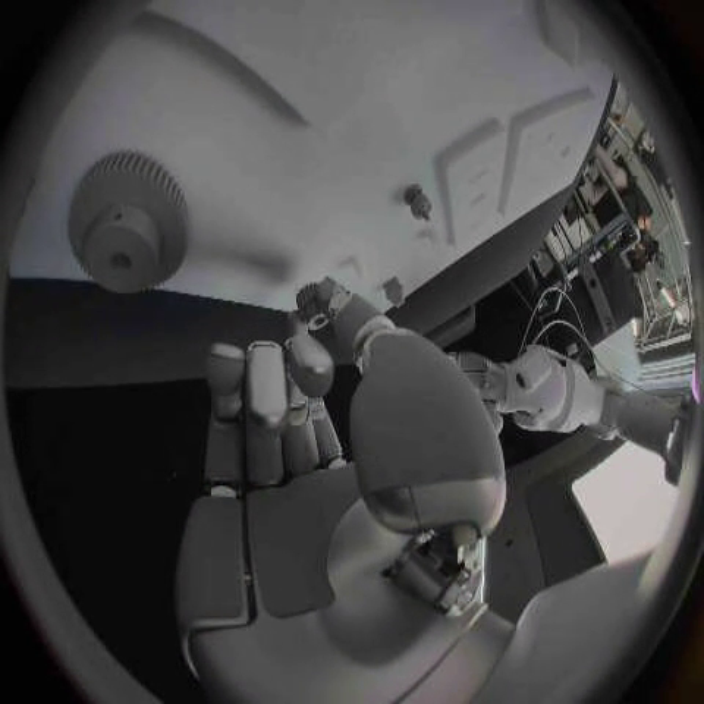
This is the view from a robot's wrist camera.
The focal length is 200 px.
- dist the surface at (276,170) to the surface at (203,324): 5 inches.
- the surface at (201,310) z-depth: 6 inches.
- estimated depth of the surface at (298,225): 4 inches.
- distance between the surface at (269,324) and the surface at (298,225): 5 inches.
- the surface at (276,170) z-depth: 3 inches.
